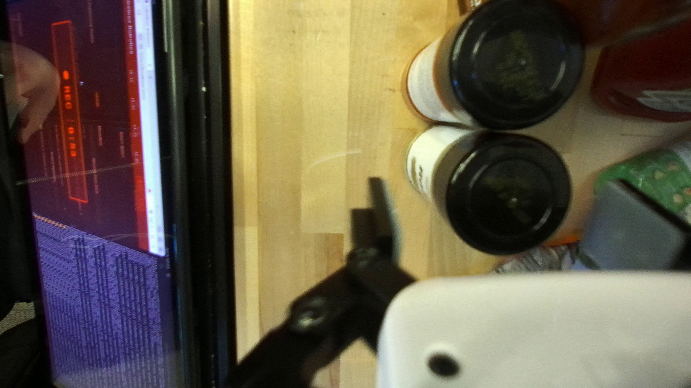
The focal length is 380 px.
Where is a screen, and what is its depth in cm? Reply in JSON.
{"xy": [100, 288], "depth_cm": 28.0}
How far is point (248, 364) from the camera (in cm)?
9.2
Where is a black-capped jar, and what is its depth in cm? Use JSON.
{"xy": [504, 191], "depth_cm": 13.3}
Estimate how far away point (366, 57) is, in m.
0.226
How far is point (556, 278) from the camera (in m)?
0.091
